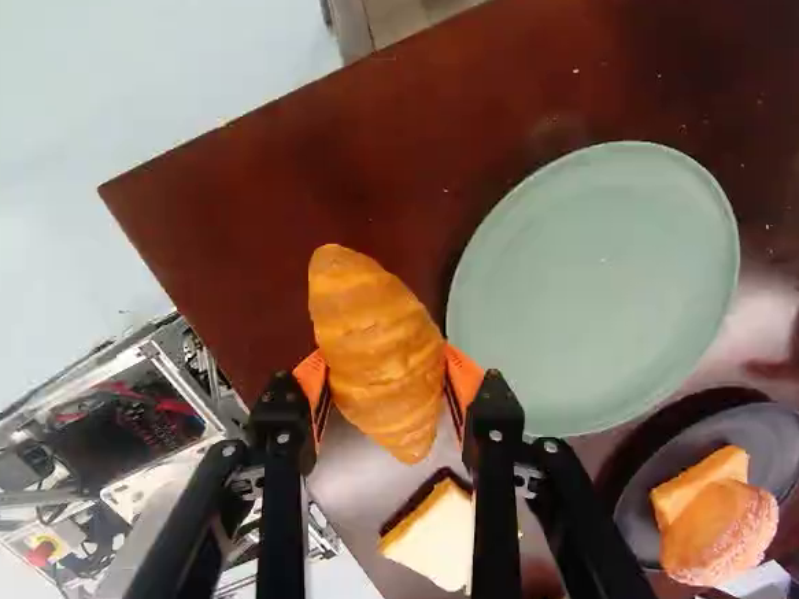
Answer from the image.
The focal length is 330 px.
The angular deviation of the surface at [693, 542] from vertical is 6 degrees.
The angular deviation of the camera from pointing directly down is 19 degrees.
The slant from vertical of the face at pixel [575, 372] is 88 degrees.
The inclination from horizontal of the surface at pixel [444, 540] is 1 degree.
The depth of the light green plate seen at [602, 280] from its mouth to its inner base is 13 mm.
